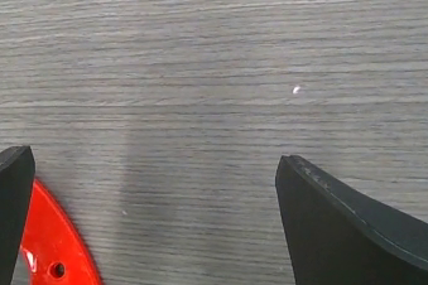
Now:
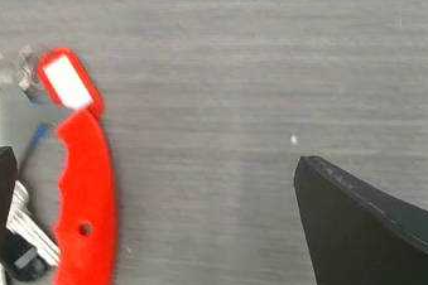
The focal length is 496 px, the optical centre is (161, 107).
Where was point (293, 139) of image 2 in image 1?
[296, 89]
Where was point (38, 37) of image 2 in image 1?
out of view
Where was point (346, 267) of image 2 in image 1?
on the gripper
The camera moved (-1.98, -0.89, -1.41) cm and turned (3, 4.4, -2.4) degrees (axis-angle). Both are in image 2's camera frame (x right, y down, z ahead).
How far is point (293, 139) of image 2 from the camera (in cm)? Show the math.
Same point in image 1: (296, 89)
Lens distortion: small
With the camera's turn undone = (296, 89) rotated by (-3, -4.4, 2.4) degrees = (256, 120)
Parallax in x = 256 − 293 = -37 px
Pixels from centre = 256 − 161 = 95 px
Depth = (focal length × move right − pixels from centre × move ahead) ÷ parallax = (496 × (-1.98) − 95 × (-1.41)) ÷ (-37) = (-982.08 − (-133.95)) ÷ (-37) = -848.13 ÷ (-37) = 22.9 cm
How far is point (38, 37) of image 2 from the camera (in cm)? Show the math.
Same point in image 1: out of view, so can't triangulate
Depth by eye ≈ 27.4 cm
